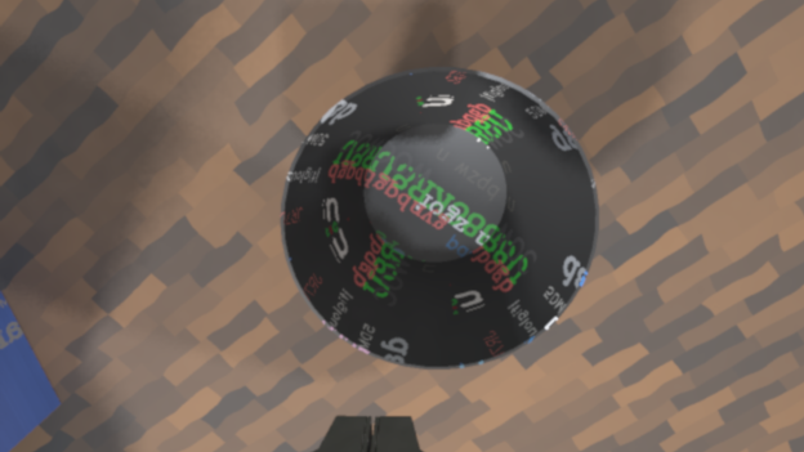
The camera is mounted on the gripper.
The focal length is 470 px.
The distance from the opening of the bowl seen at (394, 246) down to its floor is 51 millimeters.
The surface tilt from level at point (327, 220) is 67 deg.
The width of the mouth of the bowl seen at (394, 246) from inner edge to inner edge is 102 millimeters.
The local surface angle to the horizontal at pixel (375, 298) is 67 deg.
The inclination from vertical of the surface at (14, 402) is 0 deg.
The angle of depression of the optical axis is 72 deg.
